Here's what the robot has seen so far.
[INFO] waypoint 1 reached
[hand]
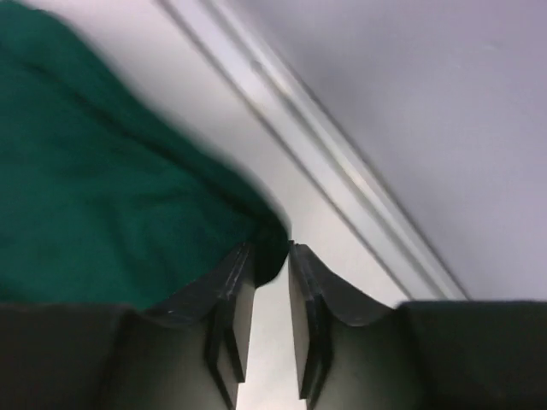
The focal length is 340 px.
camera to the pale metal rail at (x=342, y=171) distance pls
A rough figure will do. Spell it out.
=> Twelve inches.
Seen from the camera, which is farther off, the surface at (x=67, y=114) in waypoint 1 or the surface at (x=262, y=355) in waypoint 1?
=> The surface at (x=262, y=355) in waypoint 1.
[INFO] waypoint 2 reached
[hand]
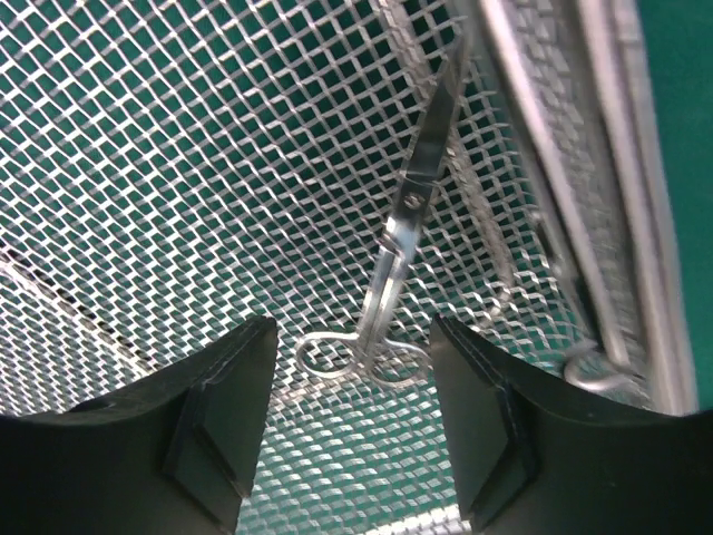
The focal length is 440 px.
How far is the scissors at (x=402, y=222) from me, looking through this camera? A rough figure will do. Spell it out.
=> Five inches.
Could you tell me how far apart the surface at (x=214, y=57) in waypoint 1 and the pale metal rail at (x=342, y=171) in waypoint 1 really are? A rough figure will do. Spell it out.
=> Six inches.
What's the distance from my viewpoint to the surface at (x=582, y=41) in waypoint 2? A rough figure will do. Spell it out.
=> Four inches.
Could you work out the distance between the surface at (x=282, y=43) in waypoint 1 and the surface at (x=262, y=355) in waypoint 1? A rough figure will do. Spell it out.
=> Eleven inches.
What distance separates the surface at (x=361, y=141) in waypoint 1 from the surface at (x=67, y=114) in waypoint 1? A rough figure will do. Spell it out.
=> Ten inches.
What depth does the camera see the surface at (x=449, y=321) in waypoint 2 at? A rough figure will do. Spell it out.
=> Five inches.
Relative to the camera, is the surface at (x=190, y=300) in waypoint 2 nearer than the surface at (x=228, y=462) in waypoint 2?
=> No.
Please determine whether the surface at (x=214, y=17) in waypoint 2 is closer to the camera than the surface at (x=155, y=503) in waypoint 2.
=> No.
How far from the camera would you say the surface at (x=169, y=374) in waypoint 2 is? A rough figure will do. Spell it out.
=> Four inches.
